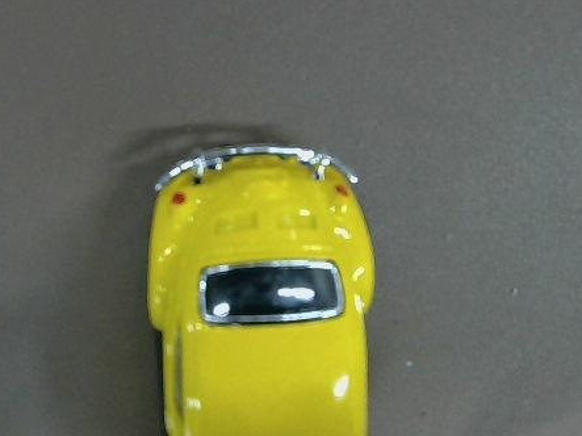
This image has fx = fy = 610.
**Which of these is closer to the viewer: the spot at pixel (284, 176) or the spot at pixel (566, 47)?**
spot at pixel (284, 176)

